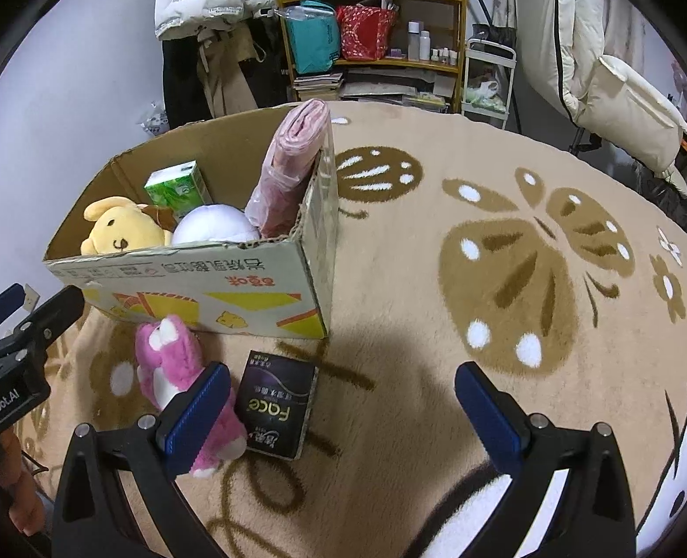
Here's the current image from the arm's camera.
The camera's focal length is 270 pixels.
Judging by depth only, is the white round plush at (217, 226) nearer to the viewer than the green tissue pack at (178, 188)? (Y/N)
Answer:
Y
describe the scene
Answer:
A gripper is over a tan blanket with brown and white butterfly patterns. An open cardboard box on the left holds a yellow plush, a green pack, something white and rounded and a pink wrapped roll, with a pink plush and a black package in front of it. Behind are a wooden shelf with bags and bottles, a small white rack and some hanging clothes.
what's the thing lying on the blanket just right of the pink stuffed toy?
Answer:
a flat black package with Face printed on it
Which is farther away in this picture, the pink plush at (182, 377) or the pink wrapped roll at (292, 171)?
Answer:
the pink plush
Looking at this photo, is the point at (238, 248) or the yellow dog plush at (121, 228) farther from where the picture was taken?
Answer:
the yellow dog plush at (121, 228)
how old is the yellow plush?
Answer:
Can't tell the yellow plush's age from a photo.
How far does the camera sit from the cardboard box at (204, 280)? Round it. Don't use digits.
Answer:
thirteen centimetres
